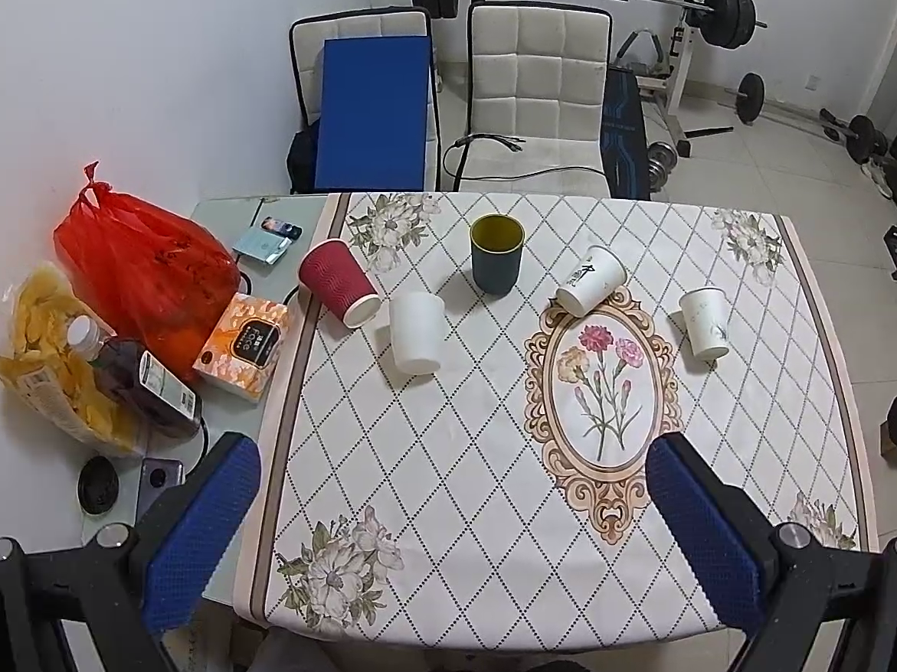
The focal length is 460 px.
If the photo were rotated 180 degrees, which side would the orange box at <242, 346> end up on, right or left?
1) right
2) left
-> 1
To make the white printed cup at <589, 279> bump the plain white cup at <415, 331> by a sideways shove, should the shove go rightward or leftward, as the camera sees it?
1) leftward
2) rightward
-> 1
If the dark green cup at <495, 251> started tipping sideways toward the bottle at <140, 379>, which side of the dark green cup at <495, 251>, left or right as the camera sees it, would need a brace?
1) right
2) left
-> 2
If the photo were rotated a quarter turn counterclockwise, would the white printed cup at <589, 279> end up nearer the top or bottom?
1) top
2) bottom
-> 1
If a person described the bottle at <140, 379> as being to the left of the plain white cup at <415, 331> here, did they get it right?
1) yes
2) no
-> 1
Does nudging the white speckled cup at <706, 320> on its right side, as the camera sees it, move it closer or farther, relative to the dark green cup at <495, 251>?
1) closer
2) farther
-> 1
